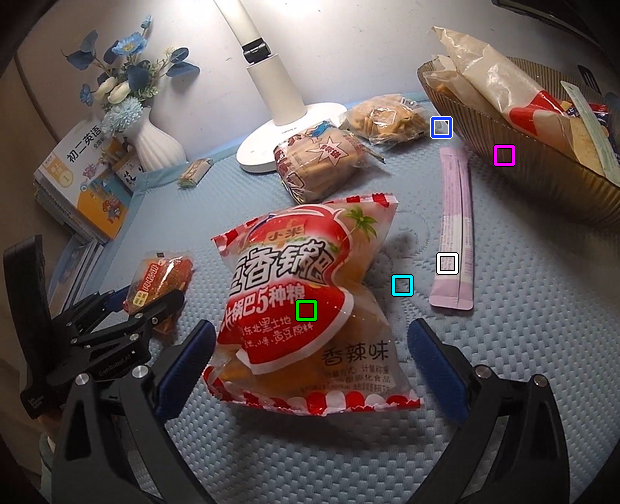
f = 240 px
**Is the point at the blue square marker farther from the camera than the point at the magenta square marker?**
Yes.

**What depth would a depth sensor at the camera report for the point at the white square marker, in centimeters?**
11.8 centimetres.

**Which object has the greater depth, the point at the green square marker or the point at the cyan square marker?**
The point at the cyan square marker.

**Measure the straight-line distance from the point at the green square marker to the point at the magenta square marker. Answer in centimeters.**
12.4 centimetres.

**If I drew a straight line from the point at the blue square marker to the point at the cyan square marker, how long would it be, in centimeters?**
18.5 centimetres.

